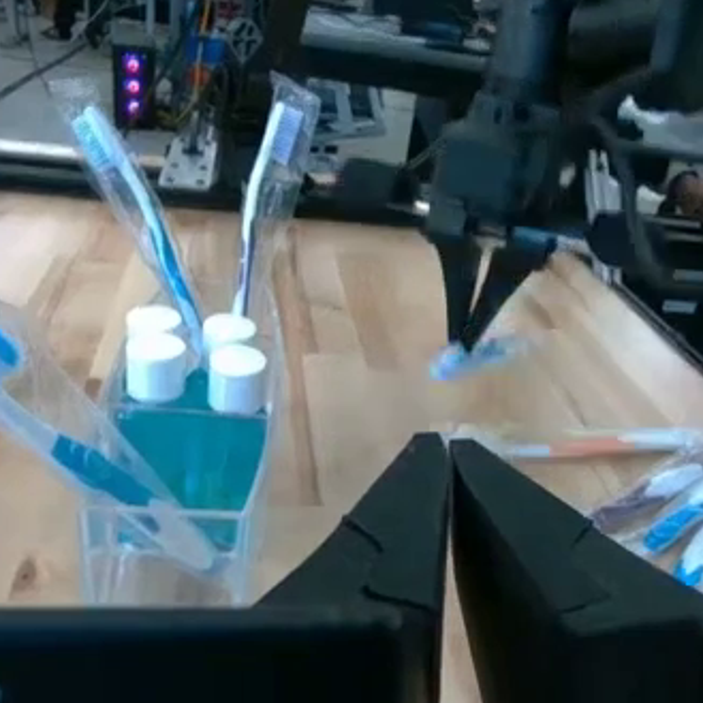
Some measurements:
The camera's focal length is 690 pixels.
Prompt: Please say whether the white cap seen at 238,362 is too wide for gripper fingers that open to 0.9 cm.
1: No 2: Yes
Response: 2

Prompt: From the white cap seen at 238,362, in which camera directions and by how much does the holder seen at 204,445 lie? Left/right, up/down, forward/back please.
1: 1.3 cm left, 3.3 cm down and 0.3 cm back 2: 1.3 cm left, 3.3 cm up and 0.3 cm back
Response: 1

